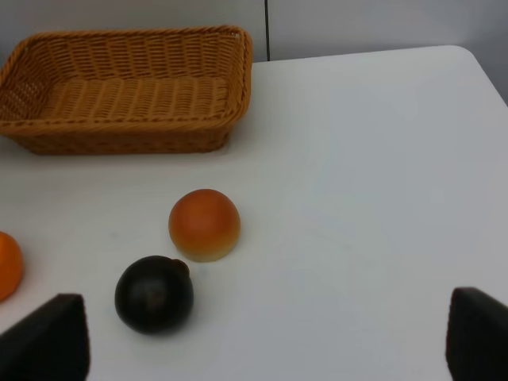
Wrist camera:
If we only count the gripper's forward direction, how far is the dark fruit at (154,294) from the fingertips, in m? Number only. 0.214
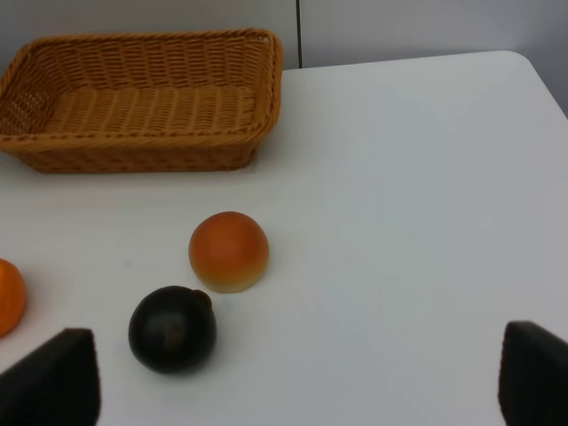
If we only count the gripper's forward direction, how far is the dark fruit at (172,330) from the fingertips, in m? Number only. 0.213
